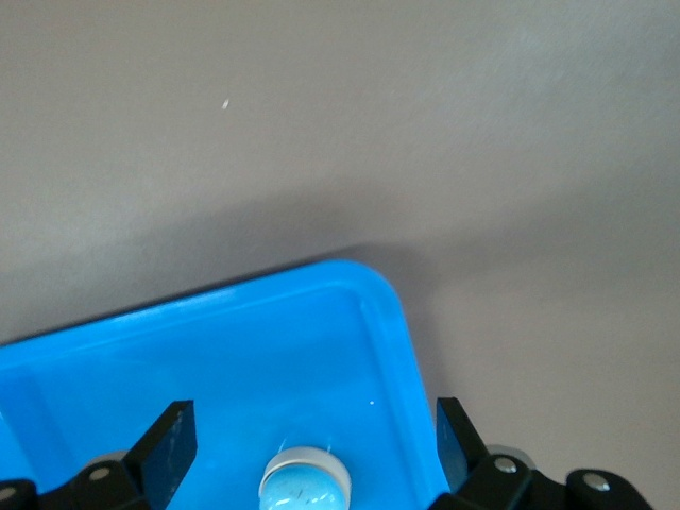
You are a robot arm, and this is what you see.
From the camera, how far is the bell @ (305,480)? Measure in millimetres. 266
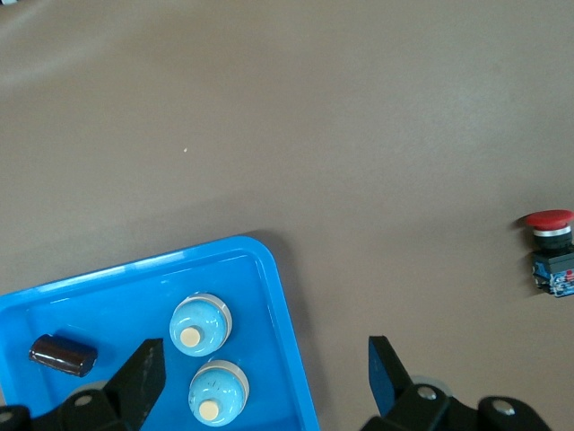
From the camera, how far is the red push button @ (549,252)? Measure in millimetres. 330
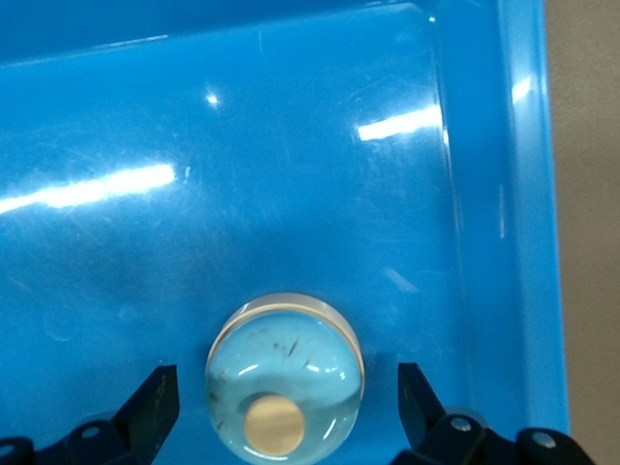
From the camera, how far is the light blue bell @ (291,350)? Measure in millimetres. 129
